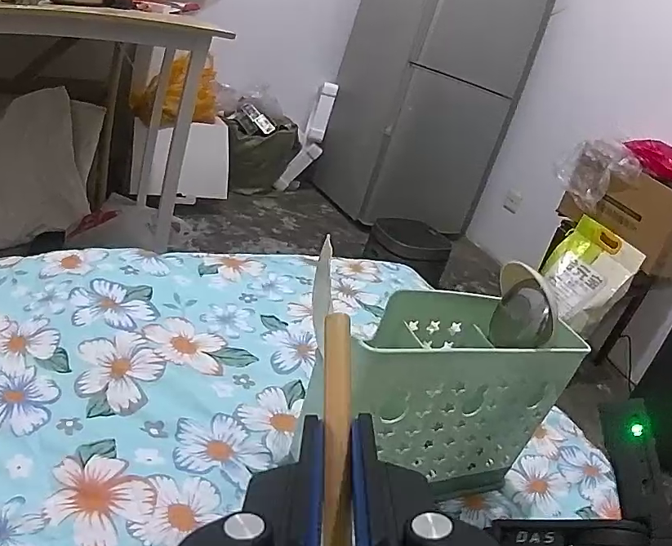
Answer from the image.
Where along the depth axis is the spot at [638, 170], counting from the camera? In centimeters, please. 140.7cm or so.
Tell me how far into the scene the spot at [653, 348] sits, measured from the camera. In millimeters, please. It's roughly 1627mm from the lens.
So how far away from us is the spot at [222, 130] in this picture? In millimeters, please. Roughly 1847mm from the viewpoint.
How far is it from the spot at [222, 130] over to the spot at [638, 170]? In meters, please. roughly 1.501m
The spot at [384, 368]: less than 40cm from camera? Yes.
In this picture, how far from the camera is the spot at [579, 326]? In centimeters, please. I'd say 140.9cm.
